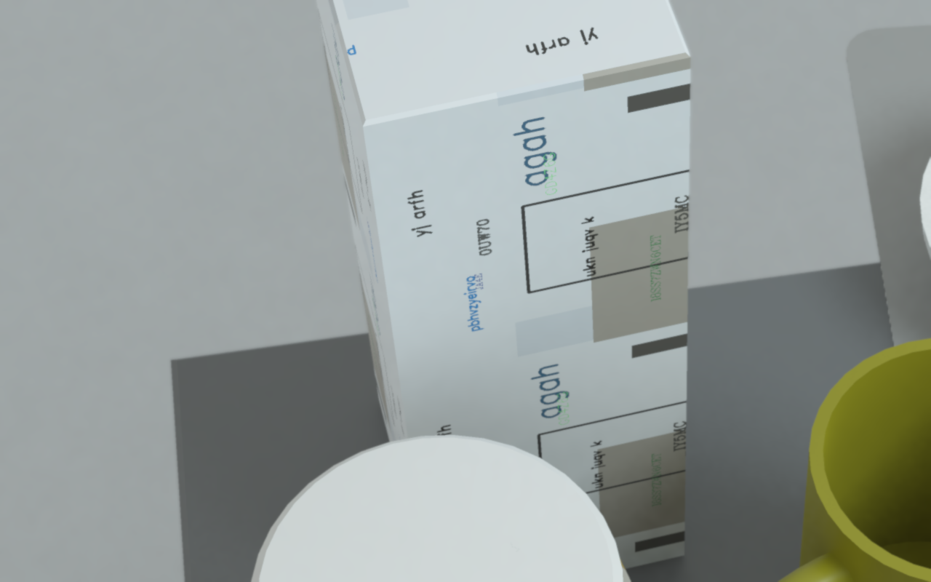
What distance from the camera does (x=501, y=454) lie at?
1.708 ft

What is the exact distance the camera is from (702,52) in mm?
2008

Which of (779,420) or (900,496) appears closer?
(900,496)

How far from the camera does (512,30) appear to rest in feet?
1.597

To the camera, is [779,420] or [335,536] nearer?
[335,536]

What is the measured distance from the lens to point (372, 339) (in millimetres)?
626

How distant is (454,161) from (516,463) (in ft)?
0.230

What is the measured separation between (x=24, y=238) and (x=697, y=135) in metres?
0.537

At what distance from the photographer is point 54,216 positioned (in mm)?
1944

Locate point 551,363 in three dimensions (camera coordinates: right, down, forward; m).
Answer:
(0.019, 0.016, 0.548)

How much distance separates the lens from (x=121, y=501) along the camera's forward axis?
177.4 centimetres

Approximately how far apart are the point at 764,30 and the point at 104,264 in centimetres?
56.9

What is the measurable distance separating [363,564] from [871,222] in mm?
1425

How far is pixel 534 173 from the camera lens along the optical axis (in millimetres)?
497

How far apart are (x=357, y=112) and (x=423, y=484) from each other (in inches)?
3.32

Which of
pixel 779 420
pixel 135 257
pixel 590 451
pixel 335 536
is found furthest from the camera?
pixel 135 257

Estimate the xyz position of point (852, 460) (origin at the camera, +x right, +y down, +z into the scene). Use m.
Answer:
(0.091, 0.040, 0.578)

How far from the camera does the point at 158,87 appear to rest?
2022mm

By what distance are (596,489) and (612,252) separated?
8.9 cm

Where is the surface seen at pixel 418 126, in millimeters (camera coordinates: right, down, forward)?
(-9, -32, 478)

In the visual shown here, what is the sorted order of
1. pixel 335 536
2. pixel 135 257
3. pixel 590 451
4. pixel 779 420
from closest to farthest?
pixel 335 536, pixel 590 451, pixel 779 420, pixel 135 257

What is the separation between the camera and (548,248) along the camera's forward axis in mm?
517

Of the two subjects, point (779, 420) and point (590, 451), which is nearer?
point (590, 451)
